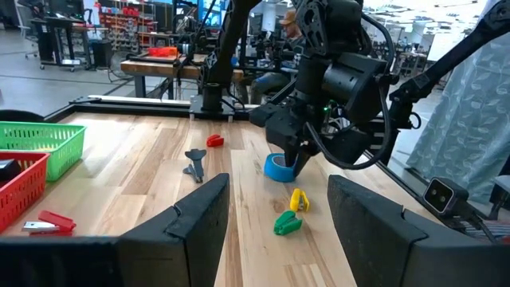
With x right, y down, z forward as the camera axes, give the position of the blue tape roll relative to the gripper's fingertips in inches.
(1.2, 1.1, 13.5)
